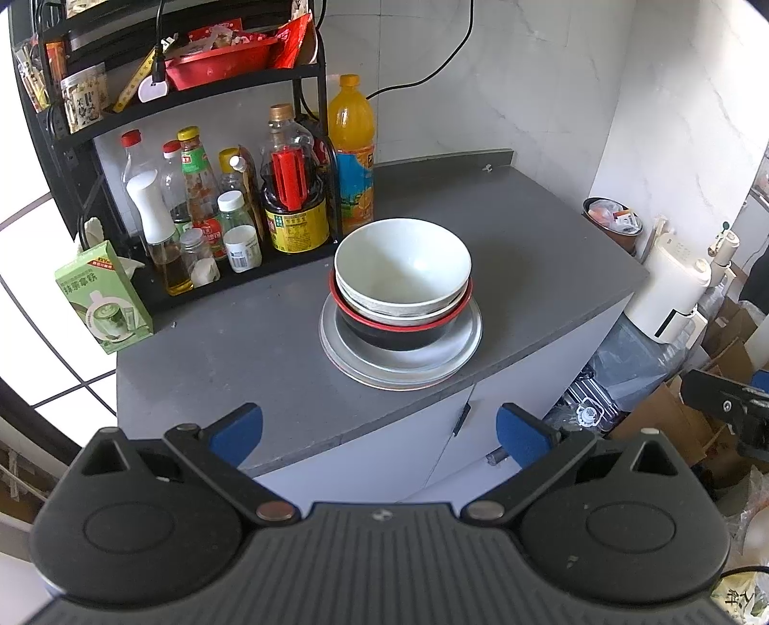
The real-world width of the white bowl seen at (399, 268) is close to 0.154m.
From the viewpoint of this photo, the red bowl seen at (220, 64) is 0.329m away.
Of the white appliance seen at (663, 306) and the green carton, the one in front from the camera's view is the green carton.
